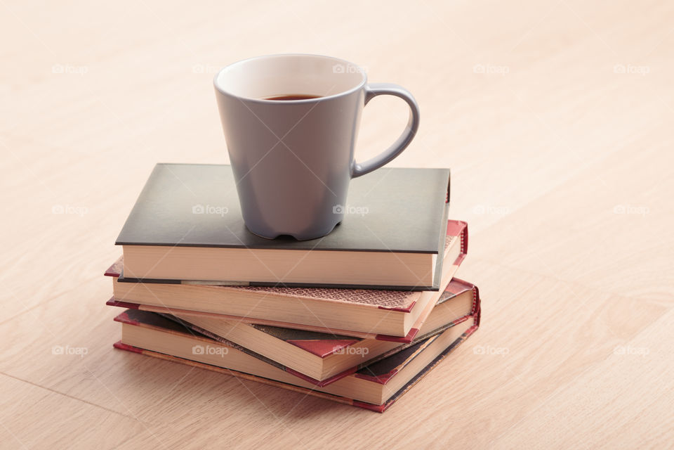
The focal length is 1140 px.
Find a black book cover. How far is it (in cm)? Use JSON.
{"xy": [222, 219], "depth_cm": 70.9}
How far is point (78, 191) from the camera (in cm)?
94.6
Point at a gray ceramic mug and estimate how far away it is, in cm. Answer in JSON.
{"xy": [299, 138], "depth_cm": 64.5}
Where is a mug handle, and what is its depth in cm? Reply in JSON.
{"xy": [401, 138], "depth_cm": 69.5}
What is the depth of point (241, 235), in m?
0.690
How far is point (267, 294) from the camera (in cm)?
68.0
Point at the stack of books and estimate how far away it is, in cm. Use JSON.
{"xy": [296, 287], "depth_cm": 68.3}
